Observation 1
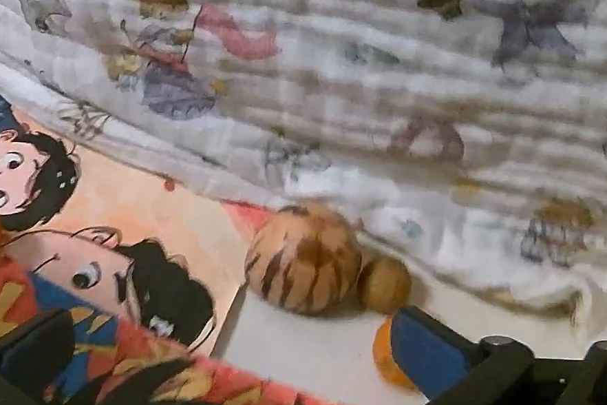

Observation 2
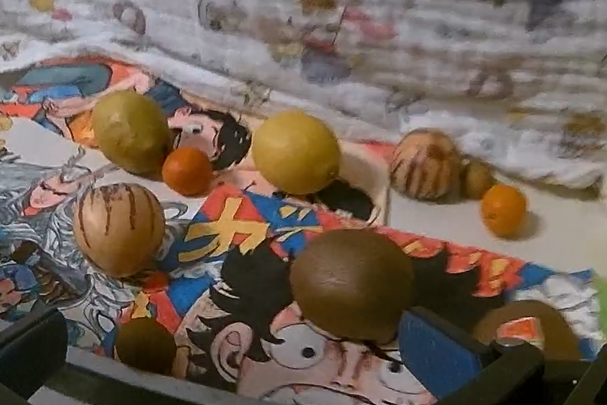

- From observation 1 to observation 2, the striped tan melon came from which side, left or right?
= right
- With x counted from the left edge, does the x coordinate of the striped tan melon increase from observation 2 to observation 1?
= yes
